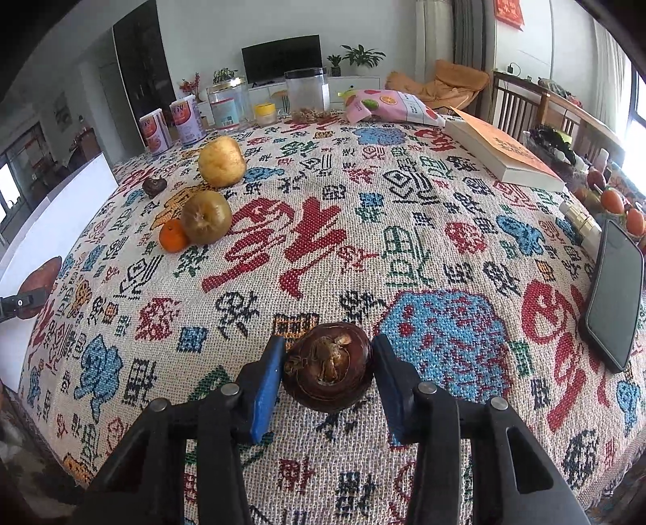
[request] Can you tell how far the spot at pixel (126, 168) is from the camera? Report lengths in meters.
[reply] about 0.481 m
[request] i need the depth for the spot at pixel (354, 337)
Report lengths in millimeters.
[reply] about 107 mm
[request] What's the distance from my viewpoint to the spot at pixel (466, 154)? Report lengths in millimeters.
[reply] about 299 mm
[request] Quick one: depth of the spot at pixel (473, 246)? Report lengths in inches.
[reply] about 7.2 in
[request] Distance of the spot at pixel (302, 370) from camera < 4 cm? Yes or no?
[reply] no
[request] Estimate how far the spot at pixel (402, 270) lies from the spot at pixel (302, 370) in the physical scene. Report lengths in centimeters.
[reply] about 10.9 cm
